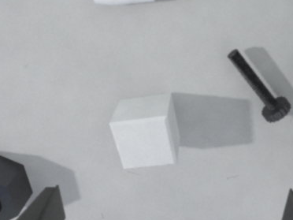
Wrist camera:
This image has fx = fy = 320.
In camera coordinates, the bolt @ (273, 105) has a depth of 15.2 centimetres.
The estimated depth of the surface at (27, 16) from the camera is 16.0 centimetres.
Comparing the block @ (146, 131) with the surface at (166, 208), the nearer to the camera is the block @ (146, 131).
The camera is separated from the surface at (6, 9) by 16.0 centimetres.
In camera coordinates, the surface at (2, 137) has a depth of 19.7 centimetres.
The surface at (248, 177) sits 18.6 centimetres from the camera.
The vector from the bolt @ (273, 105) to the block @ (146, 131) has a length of 6.3 centimetres.
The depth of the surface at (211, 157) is 18.3 centimetres.
